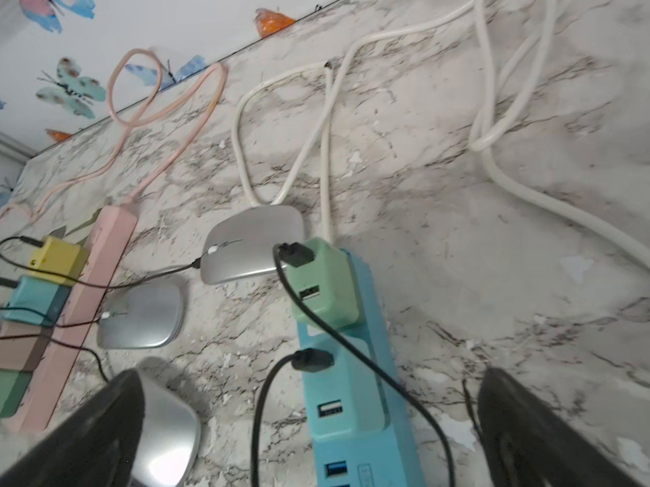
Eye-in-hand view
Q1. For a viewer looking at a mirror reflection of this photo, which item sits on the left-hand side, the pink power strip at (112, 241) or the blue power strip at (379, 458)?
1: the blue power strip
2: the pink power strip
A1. 1

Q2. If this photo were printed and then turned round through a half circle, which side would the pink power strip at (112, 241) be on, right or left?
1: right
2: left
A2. 1

